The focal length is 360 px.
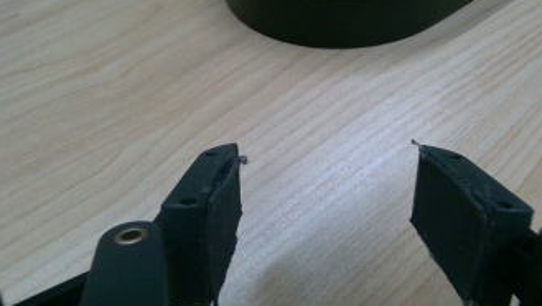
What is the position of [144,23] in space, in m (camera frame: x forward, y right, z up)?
(0.217, -0.075, 0.077)

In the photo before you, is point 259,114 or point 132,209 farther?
point 259,114

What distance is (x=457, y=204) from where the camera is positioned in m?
0.07

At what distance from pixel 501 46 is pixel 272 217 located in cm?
14.4

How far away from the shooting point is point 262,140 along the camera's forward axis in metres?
0.16

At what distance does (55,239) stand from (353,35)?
159 mm

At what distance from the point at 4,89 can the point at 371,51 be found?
0.639ft

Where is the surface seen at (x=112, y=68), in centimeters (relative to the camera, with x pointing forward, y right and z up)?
(19.8, -8.5, 4.6)

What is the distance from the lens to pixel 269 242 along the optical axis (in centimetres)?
13.1

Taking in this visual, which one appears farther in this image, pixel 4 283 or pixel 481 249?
pixel 4 283

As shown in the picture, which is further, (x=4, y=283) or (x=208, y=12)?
(x=208, y=12)

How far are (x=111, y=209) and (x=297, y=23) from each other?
121 mm

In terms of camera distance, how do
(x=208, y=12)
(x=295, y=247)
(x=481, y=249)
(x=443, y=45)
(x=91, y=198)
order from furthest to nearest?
(x=208, y=12) > (x=443, y=45) > (x=91, y=198) > (x=295, y=247) > (x=481, y=249)

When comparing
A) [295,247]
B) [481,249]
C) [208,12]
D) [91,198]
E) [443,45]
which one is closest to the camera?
[481,249]

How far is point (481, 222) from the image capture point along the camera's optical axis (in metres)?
0.07

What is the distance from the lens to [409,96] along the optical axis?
16.1 cm

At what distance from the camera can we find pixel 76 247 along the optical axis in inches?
5.51

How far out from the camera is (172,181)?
0.15 metres

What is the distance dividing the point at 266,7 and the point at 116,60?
8.8cm

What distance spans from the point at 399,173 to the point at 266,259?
2.44 inches

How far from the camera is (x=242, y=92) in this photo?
17.5 cm

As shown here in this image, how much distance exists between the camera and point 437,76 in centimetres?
16.6

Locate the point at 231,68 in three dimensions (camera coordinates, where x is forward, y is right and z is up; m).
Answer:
(0.186, -0.020, 0.044)
